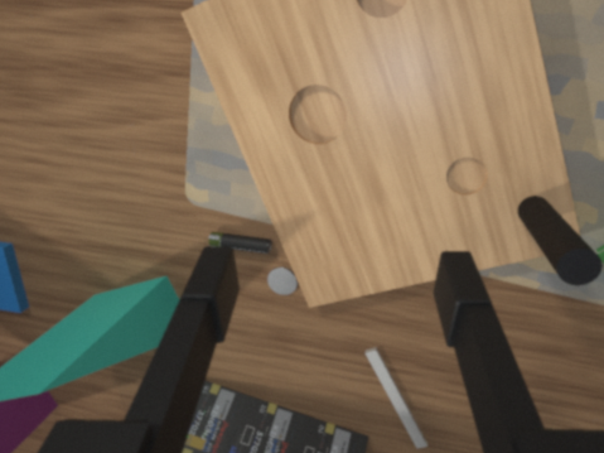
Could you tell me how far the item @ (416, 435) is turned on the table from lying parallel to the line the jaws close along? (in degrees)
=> 63
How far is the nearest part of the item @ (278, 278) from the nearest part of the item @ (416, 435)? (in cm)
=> 7.2
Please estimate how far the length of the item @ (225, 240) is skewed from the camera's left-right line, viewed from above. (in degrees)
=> 1
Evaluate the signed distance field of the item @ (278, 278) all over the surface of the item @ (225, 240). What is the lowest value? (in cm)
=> 1.5
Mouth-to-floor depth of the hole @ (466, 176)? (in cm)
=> 0.3
